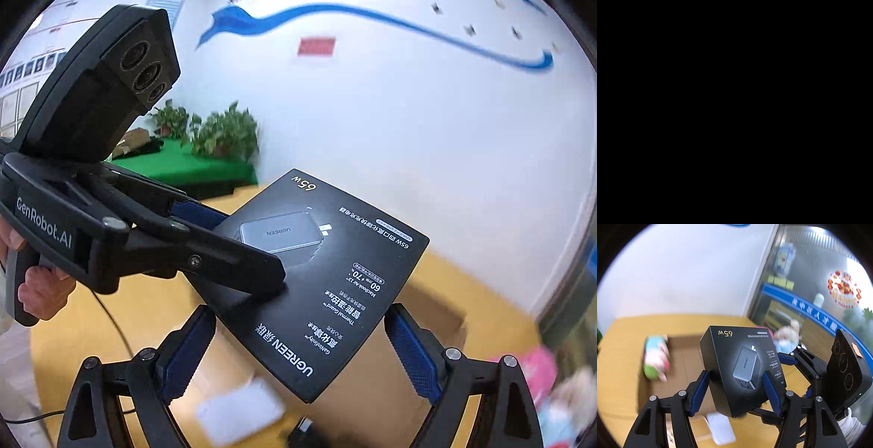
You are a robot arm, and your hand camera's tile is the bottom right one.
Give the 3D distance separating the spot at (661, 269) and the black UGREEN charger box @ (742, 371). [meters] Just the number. 0.867
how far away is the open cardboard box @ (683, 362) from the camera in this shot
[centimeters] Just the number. 40.6
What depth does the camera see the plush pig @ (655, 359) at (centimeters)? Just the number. 26.6
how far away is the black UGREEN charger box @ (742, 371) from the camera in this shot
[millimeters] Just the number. 99
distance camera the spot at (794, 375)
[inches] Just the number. 21.9
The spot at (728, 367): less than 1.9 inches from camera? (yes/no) No
